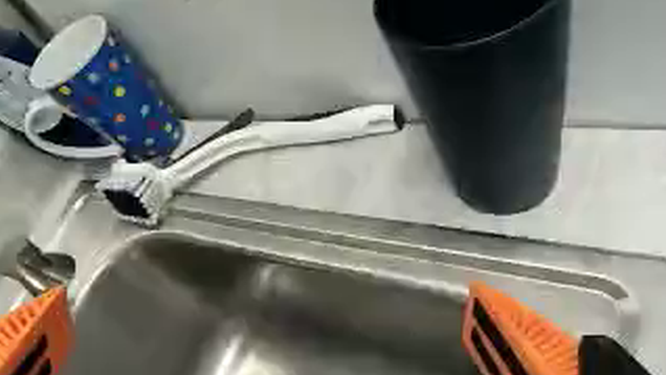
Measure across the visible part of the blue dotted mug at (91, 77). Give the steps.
Actual size: about 14.4 cm
Edges: (38, 55), (177, 113)
Size in pixels = sqrt((177 - 38)^2 + (113 - 55)^2) = 151 px
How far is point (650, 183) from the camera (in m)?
0.314
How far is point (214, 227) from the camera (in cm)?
45.7
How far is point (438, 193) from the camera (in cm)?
37.4
